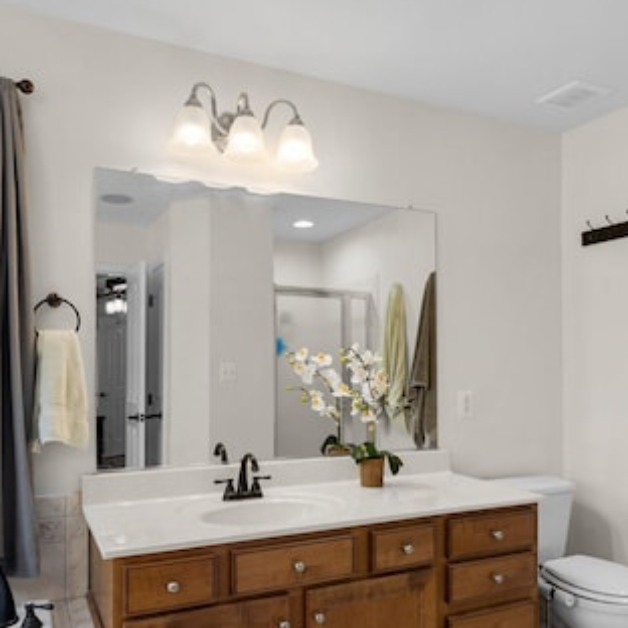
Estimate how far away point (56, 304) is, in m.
2.10
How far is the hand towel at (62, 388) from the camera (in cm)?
200.6
